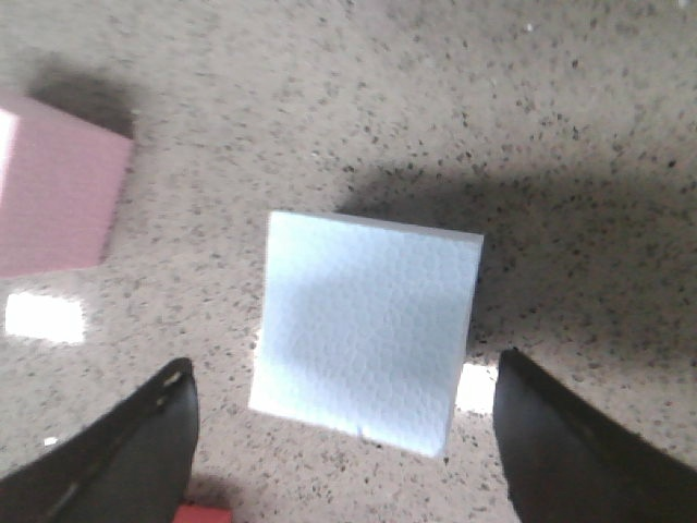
Which one is less deep in the scene, the surface at (210, 69) or the surface at (686, 355)?
Comparing the surface at (210, 69) and the surface at (686, 355), the smaller distance from the camera belongs to the surface at (686, 355).
Determine whether the surface at (478, 488) is located at a distance greater than 8.2 cm from the camera.
yes
What's the depth of the surface at (222, 455) in this frame in cm?
The estimated depth of the surface at (222, 455) from the camera is 23.1 cm.
How far does the surface at (427, 147) lie from the point of view of this shot in cm?
The surface at (427, 147) is at a depth of 20.0 cm.
For the log: distance between the surface at (427, 147) and the surface at (686, 355) in cm?
The real-world distance between the surface at (427, 147) and the surface at (686, 355) is approximately 11.4 cm.
Tell me the distance from the viewpoint to the surface at (516, 124). (Unit: cm)
The camera's distance to the surface at (516, 124) comes out to 19.2 cm.
